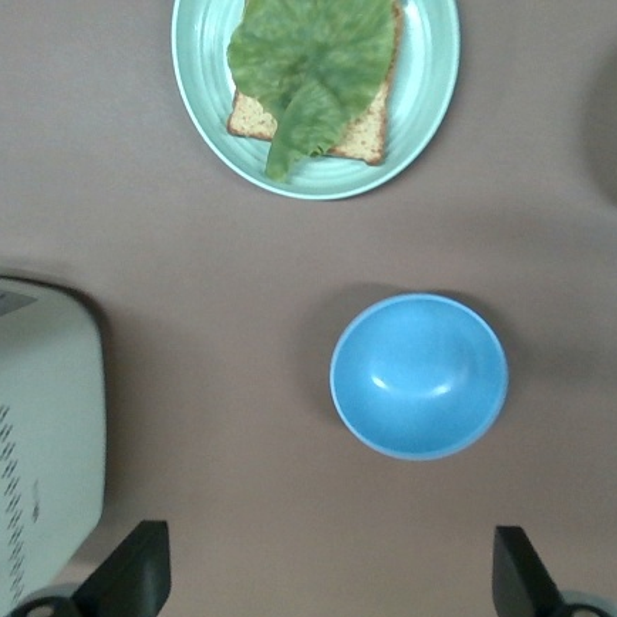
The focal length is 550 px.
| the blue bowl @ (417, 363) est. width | 13.8 cm |
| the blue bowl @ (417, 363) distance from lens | 46.4 cm |
